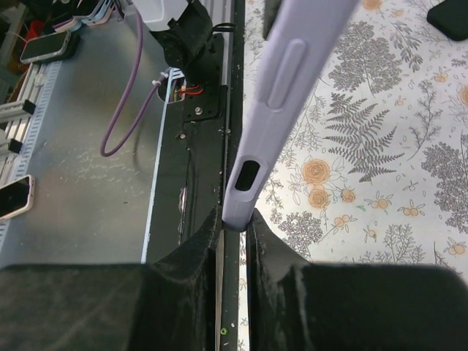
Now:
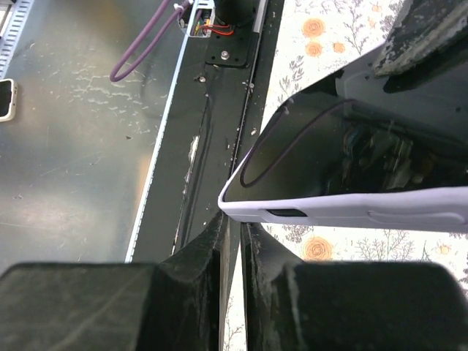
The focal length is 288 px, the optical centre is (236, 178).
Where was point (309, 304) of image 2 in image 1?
on the gripper
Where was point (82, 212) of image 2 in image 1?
hidden
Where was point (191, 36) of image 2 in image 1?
[169, 102]
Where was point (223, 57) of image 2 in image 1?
[197, 112]
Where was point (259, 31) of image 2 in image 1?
[226, 83]
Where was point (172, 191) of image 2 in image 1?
[168, 244]
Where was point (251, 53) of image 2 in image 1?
[222, 103]
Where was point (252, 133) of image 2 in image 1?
hidden
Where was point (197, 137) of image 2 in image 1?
[184, 188]
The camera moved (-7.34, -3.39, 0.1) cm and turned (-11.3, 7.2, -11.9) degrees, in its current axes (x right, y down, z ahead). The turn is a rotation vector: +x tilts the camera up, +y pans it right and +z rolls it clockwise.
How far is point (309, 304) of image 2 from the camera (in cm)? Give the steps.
Match in image 1: it moves with the camera, so can't triangulate
Depth ≈ 3.3 cm
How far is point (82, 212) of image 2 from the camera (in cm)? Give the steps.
Match in image 1: hidden, so can't triangulate
Depth ≈ 45.2 cm
